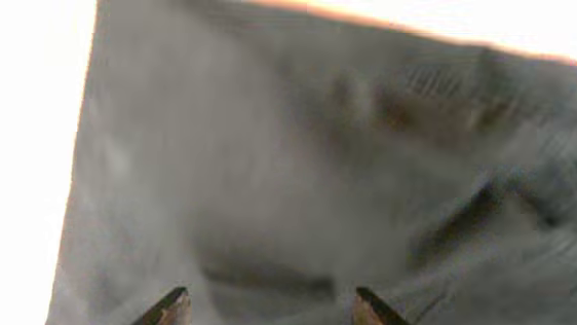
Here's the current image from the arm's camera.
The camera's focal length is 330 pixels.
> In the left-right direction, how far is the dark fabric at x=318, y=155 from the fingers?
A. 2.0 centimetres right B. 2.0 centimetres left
A.
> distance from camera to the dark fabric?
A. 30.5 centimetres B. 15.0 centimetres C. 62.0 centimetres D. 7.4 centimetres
B.
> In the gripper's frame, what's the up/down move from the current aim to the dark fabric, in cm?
1.8 centimetres up
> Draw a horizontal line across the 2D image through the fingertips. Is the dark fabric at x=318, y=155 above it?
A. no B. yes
B.
